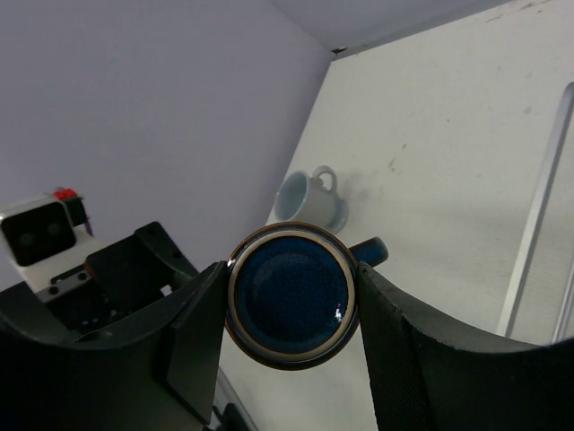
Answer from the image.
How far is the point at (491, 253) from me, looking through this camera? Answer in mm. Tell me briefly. The range from the camera to the point at (491, 253) is 364 mm.
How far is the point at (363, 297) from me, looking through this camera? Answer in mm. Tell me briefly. The range from the camera to the point at (363, 297) is 127 mm.
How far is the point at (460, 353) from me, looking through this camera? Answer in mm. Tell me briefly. The range from the camera to the point at (460, 353) is 53 mm.
